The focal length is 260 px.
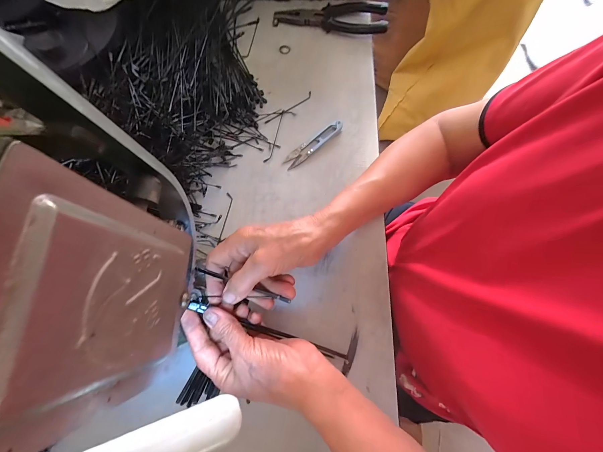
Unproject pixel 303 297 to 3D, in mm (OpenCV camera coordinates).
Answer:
(2, 86, 312)

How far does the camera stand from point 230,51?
406 mm

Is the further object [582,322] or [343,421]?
[343,421]

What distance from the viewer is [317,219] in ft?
0.819

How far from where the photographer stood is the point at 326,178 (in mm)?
357

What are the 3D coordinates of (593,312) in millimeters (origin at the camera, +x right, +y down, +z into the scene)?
(177, 53, 156)

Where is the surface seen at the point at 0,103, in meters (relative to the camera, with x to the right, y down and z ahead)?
(-0.432, -0.176, 0.368)

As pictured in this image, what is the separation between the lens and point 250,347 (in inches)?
8.69

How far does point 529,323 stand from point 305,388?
170 millimetres

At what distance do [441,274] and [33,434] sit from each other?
282 mm

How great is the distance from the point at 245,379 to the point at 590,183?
285 millimetres

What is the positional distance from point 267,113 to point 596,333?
1.295 ft

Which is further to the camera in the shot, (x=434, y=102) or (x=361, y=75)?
(x=434, y=102)

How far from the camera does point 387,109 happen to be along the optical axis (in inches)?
44.06

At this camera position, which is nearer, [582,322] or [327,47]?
[582,322]

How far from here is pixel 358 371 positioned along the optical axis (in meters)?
0.290

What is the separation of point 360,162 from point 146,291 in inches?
12.25

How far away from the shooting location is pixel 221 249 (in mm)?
250

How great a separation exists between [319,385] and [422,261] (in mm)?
164

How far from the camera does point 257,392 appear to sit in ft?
0.687

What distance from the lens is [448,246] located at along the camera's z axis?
0.250 metres

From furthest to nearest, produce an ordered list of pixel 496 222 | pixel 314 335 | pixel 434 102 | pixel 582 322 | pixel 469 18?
pixel 434 102, pixel 469 18, pixel 314 335, pixel 496 222, pixel 582 322

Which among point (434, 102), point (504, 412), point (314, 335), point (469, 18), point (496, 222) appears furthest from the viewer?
point (434, 102)
